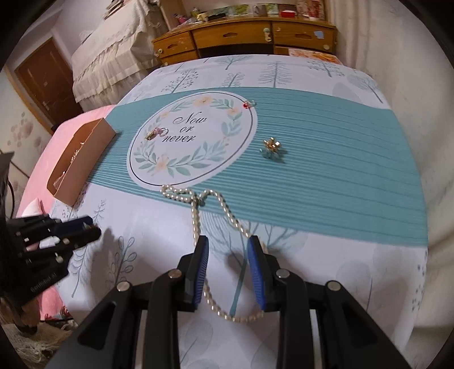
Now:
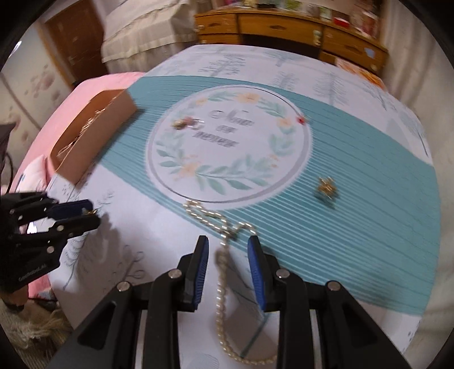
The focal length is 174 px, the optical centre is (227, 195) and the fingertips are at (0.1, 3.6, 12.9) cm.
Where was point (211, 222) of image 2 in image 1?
[182, 197]
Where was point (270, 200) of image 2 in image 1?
[226, 169]
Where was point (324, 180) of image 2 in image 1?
[267, 141]
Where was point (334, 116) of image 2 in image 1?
[278, 95]
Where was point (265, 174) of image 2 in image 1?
[220, 152]
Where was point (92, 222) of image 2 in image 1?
[94, 234]
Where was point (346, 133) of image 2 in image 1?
[289, 104]
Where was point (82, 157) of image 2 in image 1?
[75, 183]
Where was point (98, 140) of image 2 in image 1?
[86, 165]
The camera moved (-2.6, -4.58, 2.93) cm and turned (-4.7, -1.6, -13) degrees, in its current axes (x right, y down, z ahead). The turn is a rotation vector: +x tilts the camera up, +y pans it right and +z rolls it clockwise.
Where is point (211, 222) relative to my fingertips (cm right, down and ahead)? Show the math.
In image 1: (182, 197)
Lens distortion: small
Corrected for the turn = (182, 197) rotated by (4.7, 1.6, 13) degrees = (189, 173)
Parallax in y = 173 - 222 = -49 px
Pixels from centre = 173 - 195 = -22 px
Depth = (focal length × move down - pixels from centre × move ahead) / parallax = (174 × (-4.58) - (-22) × 2.93) / (-49) = (-796.92 - (-64.46)) / (-49) = -732.46 / (-49) = 14.9 cm
Right of the camera = (x - centre x) × depth / focal length = (211 - 227) × 14.9 / 174 = -1.4 cm
Down from the camera = (y - centre y) × depth / focal length = (222 - 195) × 14.9 / 174 = 2.3 cm
Offset = (right, down, depth) - fingertips = (-1.4, 2.3, 14.9) - (0.1, 3.6, 12.9) = (-1.5, -1.3, 2.0) cm
Is that point where the fingertips would close? no
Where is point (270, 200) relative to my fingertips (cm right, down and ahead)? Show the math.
In image 1: (226, 169)
Lens distortion: small
Corrected for the turn = (226, 169) rotated by (4.7, 1.6, 13) degrees = (238, 155)
Parallax in y = 155 - 200 = -45 px
Pixels from centre = 155 - 195 = -40 px
Depth = (focal length × move down - pixels from centre × move ahead) / parallax = (174 × (-4.58) - (-40) × 2.93) / (-45) = (-796.92 - (-117.2)) / (-45) = -679.72 / (-45) = 15.1 cm
Right of the camera = (x - centre x) × depth / focal length = (270 - 227) × 15.1 / 174 = 3.7 cm
Down from the camera = (y - centre y) × depth / focal length = (200 - 195) × 15.1 / 174 = 0.4 cm
Offset = (right, down, depth) - fingertips = (3.7, 0.4, 15.1) - (0.1, 3.6, 12.9) = (3.6, -3.2, 2.2) cm
Is that point where the fingertips would close? no
